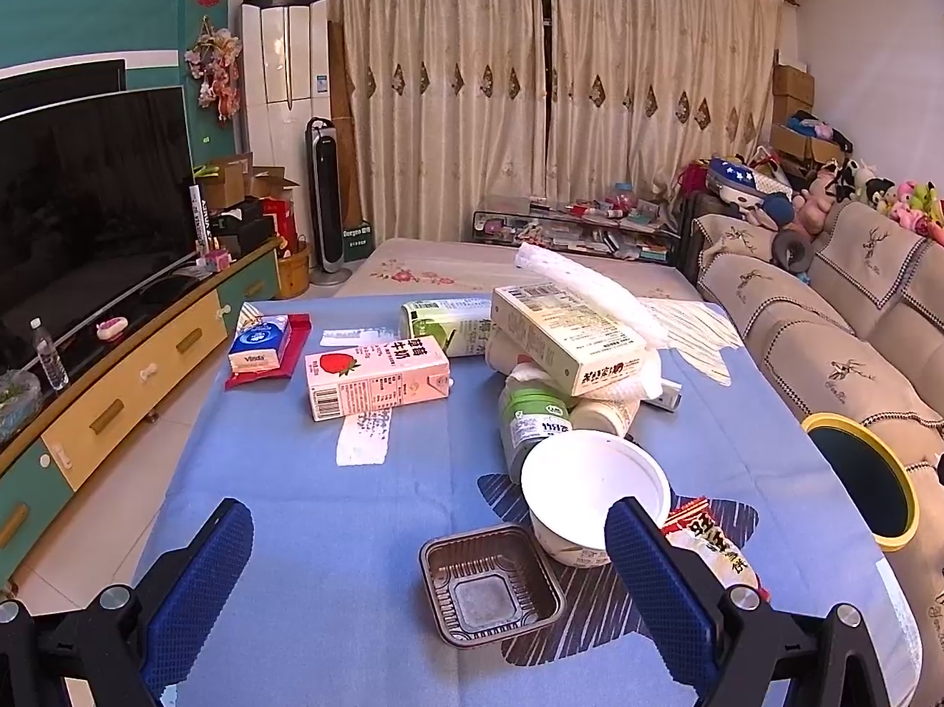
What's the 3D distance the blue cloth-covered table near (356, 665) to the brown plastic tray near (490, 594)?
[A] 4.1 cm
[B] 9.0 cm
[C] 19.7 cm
[B]
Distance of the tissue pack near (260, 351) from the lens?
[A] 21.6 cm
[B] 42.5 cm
[B]
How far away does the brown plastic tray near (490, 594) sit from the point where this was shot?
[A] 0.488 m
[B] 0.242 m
[B]
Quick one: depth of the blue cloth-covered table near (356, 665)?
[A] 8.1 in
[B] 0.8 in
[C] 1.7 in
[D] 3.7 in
[A]
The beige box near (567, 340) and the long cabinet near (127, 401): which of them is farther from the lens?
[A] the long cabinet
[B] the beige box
[A]
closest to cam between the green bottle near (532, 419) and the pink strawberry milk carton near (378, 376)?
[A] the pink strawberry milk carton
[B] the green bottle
[B]
